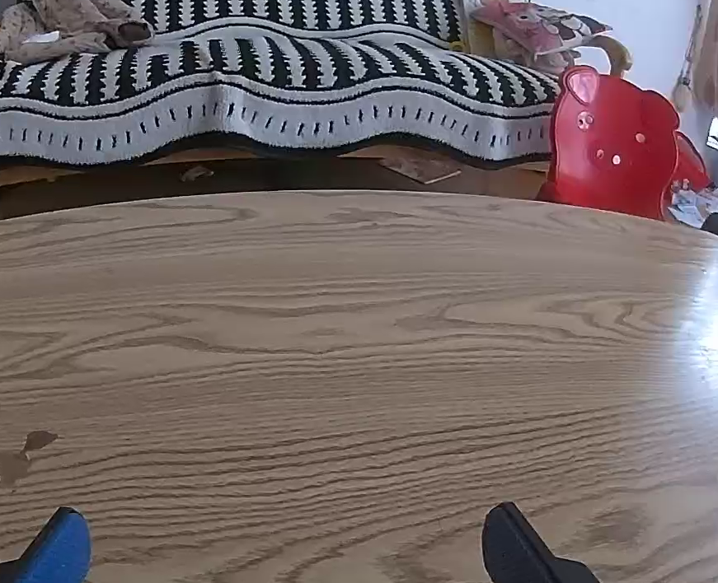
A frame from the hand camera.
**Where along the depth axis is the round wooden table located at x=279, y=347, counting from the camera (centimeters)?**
Roughly 30.5 cm from the viewpoint.

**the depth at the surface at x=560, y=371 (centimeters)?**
The depth is 32.4 cm.

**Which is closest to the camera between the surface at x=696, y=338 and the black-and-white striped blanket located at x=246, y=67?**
The closer one is the surface at x=696, y=338.

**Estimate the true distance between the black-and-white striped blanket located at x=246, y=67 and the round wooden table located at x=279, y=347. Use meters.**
0.806 m or so.

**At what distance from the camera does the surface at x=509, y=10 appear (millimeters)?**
1298 mm or so.

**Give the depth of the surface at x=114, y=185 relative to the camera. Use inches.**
Maybe 47.2 in.

